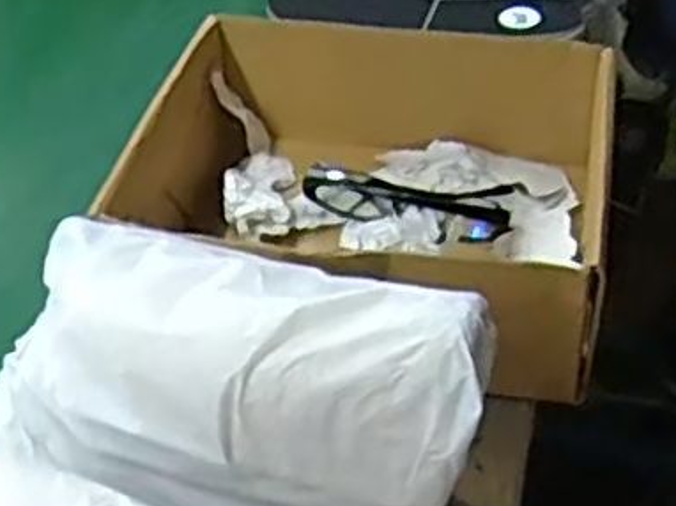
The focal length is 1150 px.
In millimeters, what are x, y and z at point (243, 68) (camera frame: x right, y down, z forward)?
(-64, -125, 777)

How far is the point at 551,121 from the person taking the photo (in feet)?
2.452

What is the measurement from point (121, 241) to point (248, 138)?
0.255 meters

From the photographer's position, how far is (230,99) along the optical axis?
0.755 meters

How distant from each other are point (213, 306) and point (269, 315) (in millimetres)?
27

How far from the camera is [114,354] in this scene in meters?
0.495

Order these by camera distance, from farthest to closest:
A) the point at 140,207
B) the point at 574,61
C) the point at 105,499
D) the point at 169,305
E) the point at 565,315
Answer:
the point at 574,61, the point at 140,207, the point at 565,315, the point at 169,305, the point at 105,499

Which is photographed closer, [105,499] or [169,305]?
[105,499]

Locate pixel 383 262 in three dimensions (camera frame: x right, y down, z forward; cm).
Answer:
(2.3, 0.5, 57.6)

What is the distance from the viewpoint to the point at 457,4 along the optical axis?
2.543ft

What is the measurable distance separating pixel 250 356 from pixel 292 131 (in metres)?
0.346

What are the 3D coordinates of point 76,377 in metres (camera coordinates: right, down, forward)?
(-0.111, 0.053, 0.503)

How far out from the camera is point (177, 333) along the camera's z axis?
48.6 centimetres

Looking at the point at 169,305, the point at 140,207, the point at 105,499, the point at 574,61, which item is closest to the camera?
the point at 105,499

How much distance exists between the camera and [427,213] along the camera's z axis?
0.708 meters

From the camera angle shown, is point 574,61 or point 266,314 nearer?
point 266,314

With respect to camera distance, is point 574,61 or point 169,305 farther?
point 574,61

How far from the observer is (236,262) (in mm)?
528

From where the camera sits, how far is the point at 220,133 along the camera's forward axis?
0.741 metres

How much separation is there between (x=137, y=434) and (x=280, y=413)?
65 millimetres

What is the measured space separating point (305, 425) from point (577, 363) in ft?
0.580

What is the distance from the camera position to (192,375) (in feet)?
1.599

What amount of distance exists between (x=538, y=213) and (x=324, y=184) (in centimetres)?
13.6
